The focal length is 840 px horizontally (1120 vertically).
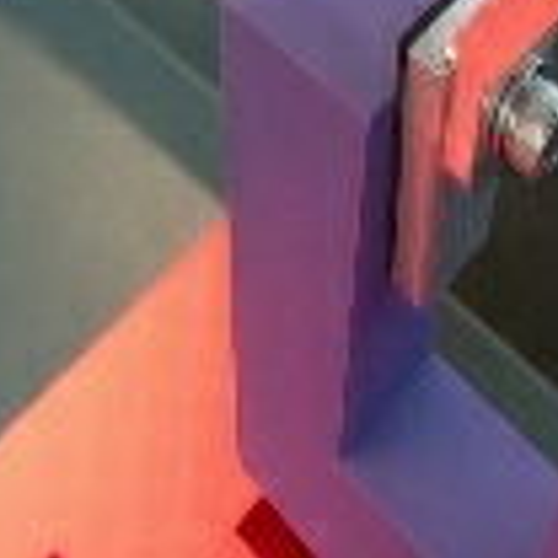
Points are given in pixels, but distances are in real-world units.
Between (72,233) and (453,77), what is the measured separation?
25.1cm

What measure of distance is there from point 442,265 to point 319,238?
21mm

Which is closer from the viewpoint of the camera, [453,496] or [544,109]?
[544,109]

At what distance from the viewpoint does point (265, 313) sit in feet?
0.536

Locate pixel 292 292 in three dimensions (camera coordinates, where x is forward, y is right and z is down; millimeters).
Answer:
(153, 3, 2)

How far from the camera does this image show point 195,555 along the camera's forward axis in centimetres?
20.9

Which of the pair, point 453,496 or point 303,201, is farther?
point 453,496

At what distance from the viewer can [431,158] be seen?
0.122 metres

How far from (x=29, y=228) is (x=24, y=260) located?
1.3 centimetres

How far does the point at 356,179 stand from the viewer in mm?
125

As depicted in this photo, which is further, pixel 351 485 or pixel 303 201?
pixel 351 485

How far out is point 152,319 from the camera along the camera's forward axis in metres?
0.247

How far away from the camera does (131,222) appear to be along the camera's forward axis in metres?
0.342

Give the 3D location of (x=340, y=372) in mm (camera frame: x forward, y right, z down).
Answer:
(153, 11, 13)

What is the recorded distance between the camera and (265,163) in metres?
0.142

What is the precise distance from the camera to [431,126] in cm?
11.9

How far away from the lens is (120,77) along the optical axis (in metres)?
0.388

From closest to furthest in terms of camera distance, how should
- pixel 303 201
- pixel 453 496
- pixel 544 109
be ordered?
pixel 544 109 → pixel 303 201 → pixel 453 496

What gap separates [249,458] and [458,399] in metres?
0.052

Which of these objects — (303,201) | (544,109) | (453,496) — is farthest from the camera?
(453,496)

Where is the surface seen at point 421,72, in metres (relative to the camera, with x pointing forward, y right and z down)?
(0.116, 0.020, -0.021)

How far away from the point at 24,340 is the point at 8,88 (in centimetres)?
11.3

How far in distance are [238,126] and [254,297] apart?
1.19 inches
